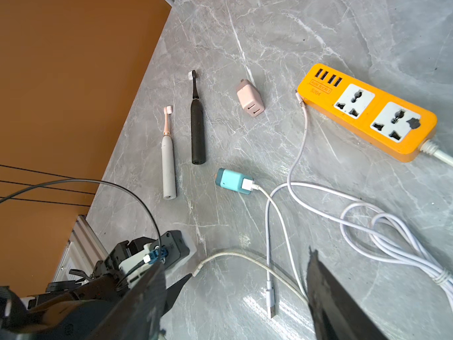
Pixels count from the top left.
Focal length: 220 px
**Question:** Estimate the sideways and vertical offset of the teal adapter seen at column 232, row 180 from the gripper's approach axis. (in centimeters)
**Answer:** In the gripper frame, pointing the fingers straight at the teal adapter seen at column 232, row 180 calls for a shift of 1.0 cm left and 11.2 cm down.

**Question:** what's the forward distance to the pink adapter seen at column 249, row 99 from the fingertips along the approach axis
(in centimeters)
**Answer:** About 29.2 cm, forward only.

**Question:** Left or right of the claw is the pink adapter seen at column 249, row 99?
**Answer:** I'm going with right.

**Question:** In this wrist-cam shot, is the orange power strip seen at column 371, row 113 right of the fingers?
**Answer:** Yes

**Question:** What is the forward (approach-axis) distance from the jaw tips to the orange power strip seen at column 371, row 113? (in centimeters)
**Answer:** The orange power strip seen at column 371, row 113 is 18.5 cm ahead.

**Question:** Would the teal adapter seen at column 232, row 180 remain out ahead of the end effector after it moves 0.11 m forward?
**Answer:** Yes

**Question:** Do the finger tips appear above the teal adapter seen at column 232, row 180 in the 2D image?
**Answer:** No.

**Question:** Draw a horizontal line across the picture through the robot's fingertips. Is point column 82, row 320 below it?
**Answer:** Yes.

